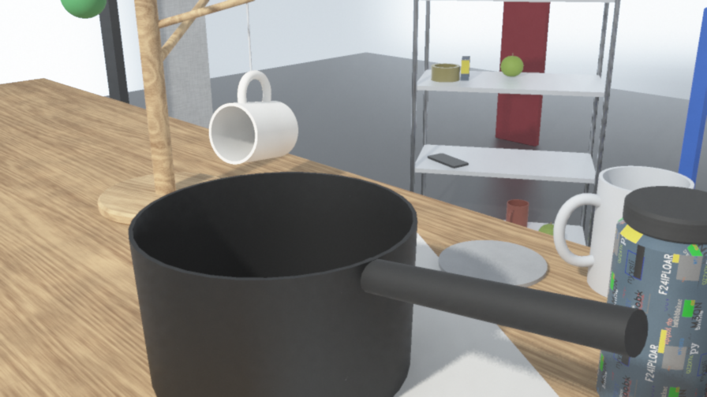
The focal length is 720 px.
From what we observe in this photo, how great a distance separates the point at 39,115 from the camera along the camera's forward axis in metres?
1.288

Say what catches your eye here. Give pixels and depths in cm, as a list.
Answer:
- coaster [494,262]: 68.9 cm
- mug [241,130]: 87.5 cm
- pot [316,311]: 42.8 cm

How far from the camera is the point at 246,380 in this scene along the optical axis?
44.0 centimetres

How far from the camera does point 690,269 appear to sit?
0.418 metres

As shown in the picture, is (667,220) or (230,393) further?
(230,393)

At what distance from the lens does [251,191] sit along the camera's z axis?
1.963 ft

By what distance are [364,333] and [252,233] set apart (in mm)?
191

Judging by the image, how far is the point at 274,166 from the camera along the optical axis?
99.3 centimetres

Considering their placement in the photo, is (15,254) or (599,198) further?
(15,254)

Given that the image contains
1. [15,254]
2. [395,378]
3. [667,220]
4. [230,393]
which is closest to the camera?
[667,220]

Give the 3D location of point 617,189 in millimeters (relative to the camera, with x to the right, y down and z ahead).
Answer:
(219, -8, 599)

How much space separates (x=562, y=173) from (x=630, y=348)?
7.093 ft

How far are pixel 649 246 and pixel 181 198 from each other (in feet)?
1.113

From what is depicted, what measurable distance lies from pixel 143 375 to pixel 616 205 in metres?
0.401

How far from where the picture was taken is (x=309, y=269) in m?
0.625

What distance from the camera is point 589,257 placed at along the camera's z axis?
2.105ft

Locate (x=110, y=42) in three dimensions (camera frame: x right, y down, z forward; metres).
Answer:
(-0.792, -0.507, 2.344)

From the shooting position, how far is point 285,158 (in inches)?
40.44
